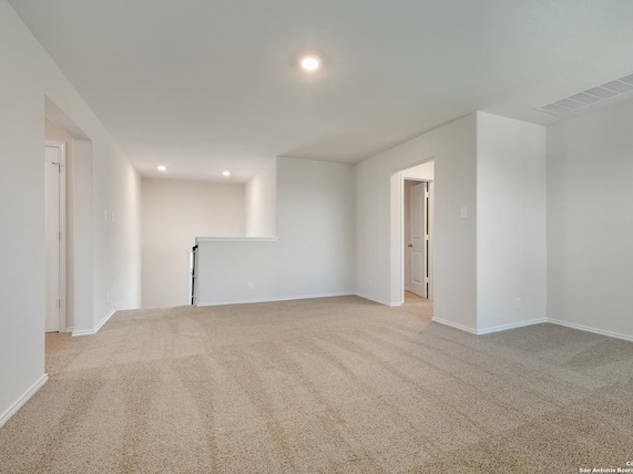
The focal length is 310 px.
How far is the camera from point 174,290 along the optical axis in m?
7.86

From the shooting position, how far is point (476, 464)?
1405mm

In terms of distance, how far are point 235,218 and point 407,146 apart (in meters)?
5.20

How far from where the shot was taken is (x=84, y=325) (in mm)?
3392

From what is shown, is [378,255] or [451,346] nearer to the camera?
[451,346]

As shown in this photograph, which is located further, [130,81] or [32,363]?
[130,81]

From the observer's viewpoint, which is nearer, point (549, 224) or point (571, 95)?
point (571, 95)

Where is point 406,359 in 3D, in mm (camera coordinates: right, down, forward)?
(773, 1053, 2673)

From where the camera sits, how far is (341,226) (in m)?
5.91

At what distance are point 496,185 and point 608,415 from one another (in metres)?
2.42

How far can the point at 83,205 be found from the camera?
11.1ft

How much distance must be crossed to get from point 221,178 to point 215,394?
625cm

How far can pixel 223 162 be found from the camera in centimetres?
587

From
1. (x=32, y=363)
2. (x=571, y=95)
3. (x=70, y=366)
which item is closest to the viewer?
(x=32, y=363)

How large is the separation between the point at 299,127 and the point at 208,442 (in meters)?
3.44

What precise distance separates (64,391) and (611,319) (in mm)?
4995

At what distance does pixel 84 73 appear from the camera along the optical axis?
2627 millimetres

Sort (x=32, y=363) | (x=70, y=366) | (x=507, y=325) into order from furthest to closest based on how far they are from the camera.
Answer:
(x=507, y=325) → (x=70, y=366) → (x=32, y=363)

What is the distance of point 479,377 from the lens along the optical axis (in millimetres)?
2325

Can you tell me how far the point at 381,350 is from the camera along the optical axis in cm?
290

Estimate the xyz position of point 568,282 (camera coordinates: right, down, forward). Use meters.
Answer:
(3.00, 0.55, 3.69)

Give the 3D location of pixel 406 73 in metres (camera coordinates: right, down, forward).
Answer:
(0.76, -1.38, 2.63)

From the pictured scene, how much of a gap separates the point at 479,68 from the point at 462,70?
0.41 feet
